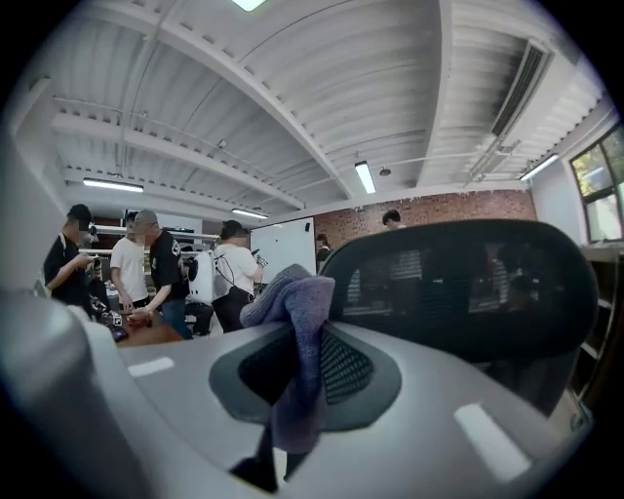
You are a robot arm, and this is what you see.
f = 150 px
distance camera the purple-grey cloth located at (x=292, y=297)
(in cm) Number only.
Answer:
8.8
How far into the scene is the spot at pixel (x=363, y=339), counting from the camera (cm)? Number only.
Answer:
6.5
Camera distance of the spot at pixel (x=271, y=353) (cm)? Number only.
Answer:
6.8
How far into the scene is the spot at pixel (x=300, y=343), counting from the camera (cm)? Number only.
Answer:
8.5
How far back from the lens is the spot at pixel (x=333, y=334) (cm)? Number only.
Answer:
7.5
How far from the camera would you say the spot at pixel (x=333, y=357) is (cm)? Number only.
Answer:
7.4
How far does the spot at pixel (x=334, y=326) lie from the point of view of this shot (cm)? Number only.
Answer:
8.1
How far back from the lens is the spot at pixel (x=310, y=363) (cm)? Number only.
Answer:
8.3
